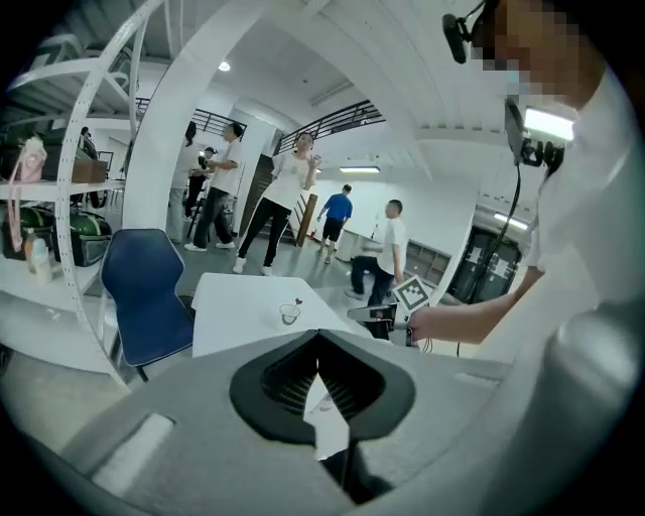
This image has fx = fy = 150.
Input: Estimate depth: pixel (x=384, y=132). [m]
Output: about 2.194 m
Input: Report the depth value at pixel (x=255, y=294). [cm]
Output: about 71.8 cm
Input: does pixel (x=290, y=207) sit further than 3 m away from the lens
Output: no
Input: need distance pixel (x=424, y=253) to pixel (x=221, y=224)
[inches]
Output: about 140.7 in
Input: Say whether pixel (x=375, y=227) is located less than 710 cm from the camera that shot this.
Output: yes
